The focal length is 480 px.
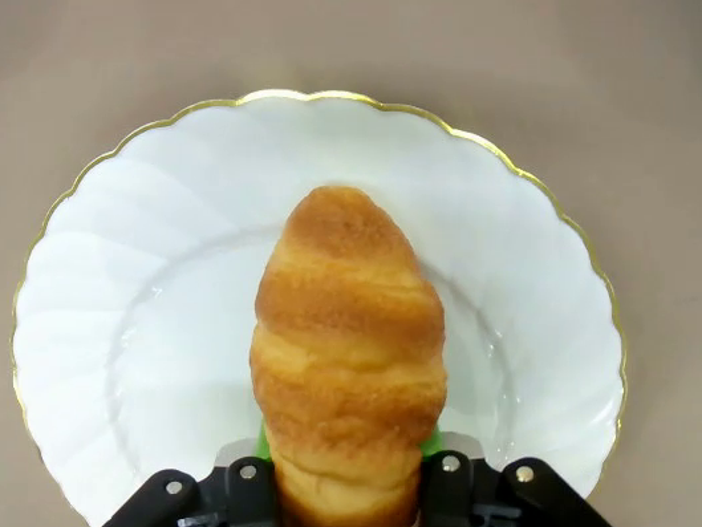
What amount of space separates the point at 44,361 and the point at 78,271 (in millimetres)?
42

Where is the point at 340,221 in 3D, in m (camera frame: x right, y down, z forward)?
(-0.002, -0.010, 0.108)

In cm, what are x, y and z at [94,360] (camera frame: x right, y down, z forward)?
(-8.8, 3.3, 14.6)

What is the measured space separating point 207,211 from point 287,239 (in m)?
0.033

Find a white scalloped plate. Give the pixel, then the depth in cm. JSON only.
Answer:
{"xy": [141, 309], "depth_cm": 14.1}

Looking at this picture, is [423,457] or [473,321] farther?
[473,321]

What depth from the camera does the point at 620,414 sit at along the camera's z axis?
0.517 feet

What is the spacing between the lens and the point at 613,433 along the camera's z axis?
0.472ft

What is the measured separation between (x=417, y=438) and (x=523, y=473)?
26 mm

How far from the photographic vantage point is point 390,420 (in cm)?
10.2

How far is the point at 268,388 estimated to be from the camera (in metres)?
0.105

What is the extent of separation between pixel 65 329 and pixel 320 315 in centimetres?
10.0

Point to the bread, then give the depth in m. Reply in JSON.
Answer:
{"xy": [351, 349], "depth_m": 0.102}

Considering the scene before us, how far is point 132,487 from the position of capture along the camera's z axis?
16.1 cm

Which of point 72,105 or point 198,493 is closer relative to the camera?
point 198,493

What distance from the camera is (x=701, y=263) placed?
14.2 cm

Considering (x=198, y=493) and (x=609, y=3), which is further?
(x=609, y=3)

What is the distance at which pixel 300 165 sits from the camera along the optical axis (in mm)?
126

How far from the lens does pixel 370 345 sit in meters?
0.103
